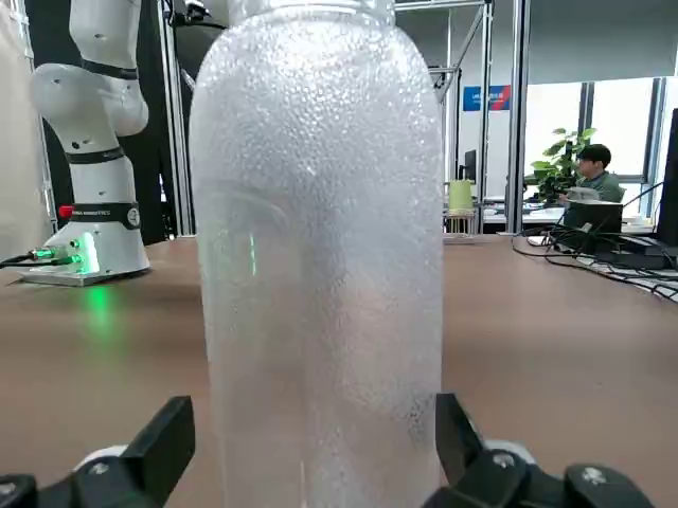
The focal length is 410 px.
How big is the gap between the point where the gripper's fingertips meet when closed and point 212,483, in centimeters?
14.0

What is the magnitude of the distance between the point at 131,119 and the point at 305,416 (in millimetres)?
867

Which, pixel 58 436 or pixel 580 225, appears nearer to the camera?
pixel 58 436

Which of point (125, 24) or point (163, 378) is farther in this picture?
point (125, 24)

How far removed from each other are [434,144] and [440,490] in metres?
0.09

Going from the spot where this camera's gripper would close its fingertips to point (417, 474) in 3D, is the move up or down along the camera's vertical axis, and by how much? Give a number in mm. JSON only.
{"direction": "down", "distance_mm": 20}

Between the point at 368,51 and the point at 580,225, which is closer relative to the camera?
the point at 368,51

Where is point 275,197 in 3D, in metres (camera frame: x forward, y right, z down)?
(0.113, -0.018, -0.016)

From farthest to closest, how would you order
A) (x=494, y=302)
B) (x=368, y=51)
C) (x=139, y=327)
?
(x=494, y=302), (x=139, y=327), (x=368, y=51)

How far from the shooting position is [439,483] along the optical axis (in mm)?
150

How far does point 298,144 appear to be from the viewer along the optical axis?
0.362 feet

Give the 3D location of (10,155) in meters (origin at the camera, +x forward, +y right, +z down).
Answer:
(1.418, -1.151, -0.352)

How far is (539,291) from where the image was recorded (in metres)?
0.66

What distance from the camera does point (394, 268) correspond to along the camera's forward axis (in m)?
0.12

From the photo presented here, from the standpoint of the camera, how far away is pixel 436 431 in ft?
0.44

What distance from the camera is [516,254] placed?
1.00 m

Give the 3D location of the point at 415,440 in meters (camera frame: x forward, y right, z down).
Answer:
(0.135, 0.025, 0.061)

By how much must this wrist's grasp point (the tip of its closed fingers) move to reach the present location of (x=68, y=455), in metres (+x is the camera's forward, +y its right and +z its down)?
(0.118, -0.175, 0.080)

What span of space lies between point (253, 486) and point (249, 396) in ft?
0.10

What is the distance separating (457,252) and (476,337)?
58.4cm

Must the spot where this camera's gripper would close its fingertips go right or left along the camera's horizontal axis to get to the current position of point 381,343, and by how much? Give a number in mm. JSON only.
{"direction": "right", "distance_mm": 21}

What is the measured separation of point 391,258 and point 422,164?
0.03 metres

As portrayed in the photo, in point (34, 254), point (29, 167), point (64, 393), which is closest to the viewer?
point (64, 393)

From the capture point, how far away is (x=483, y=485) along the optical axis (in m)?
0.09

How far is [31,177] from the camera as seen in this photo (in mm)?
1496

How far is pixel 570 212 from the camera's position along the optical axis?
1.11 m
